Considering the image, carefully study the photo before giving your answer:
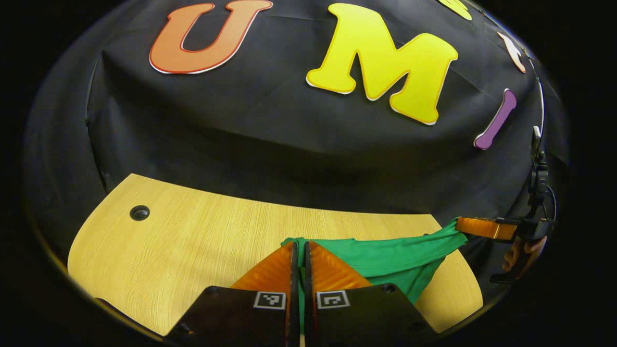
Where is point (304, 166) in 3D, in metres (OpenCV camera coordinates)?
(-0.008, -0.017, 0.373)

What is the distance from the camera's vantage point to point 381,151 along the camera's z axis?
36.0cm

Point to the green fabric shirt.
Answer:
[397, 258]

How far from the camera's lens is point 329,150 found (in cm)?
35.0

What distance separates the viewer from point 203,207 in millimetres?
351

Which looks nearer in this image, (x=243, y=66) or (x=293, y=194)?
(x=243, y=66)

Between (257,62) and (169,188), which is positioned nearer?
(257,62)

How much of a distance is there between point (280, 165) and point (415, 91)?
0.367m

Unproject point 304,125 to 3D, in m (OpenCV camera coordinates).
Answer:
(-0.008, -0.107, 0.316)

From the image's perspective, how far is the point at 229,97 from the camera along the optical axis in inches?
10.43

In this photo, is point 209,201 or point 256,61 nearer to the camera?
point 256,61

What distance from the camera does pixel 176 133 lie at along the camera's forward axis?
28.0cm

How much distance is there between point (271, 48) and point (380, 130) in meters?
0.296

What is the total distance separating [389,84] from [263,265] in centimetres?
38.3

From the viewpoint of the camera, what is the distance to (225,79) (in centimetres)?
24.4

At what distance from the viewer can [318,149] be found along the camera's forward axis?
1.142ft

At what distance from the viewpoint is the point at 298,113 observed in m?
0.302

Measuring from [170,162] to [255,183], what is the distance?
0.243m
